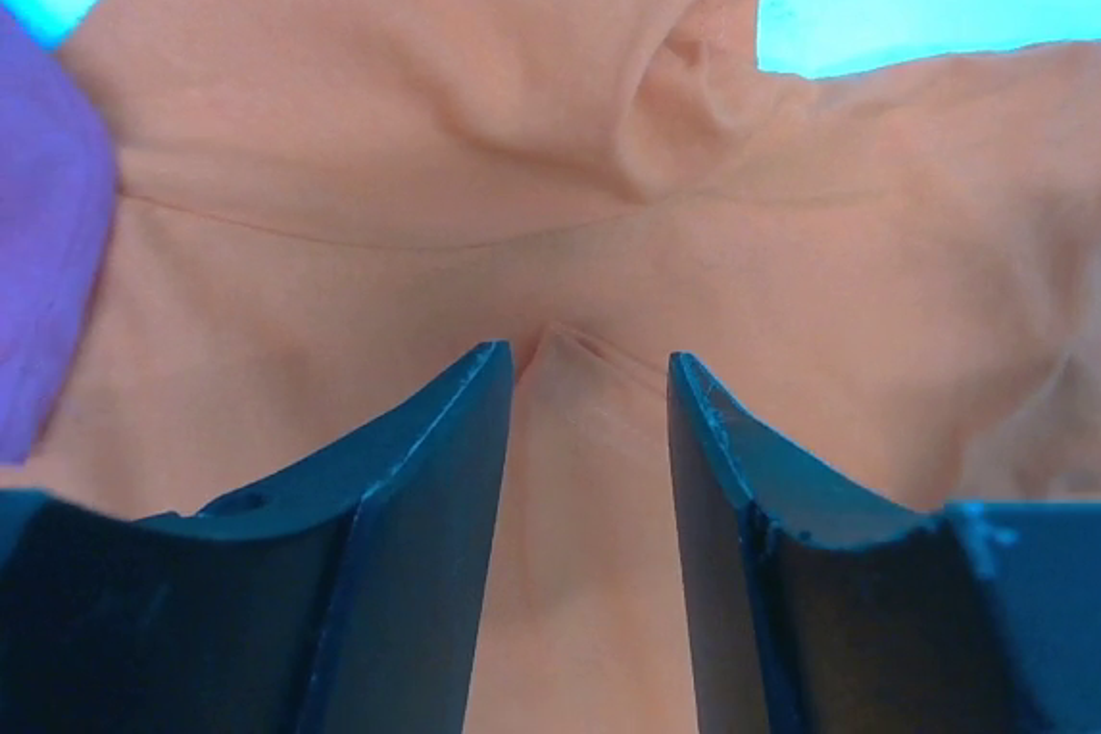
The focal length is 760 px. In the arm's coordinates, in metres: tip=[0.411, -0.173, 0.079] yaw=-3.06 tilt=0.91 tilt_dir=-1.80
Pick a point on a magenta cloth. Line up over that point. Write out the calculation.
Magenta cloth: at (58, 158)
Where the gripper would land: (516, 336)
Offset right in the image: about -0.097 m
Offset up in the image: about 0.039 m
Image right, in the arm's axes = (cos(yaw), sin(yaw)) = (cos(-3.06), sin(-3.06)) = (-0.997, -0.082)
Image up, in the arm's axes = (-sin(yaw), cos(yaw)) = (0.082, -0.997)
Move = offset right * image right + offset up * image up = -0.097 * (-0.997, -0.082) + 0.039 * (0.082, -0.997) = (0.100, -0.031) m
New position = tip + move = (0.411, -0.173) + (0.100, -0.031) = (0.511, -0.204) m
Distance to move = sqrt(0.100^2 + (-0.031)^2) = 0.105 m
Lined up already (within 0.02 m)? 0.105 >= 0.02, so no
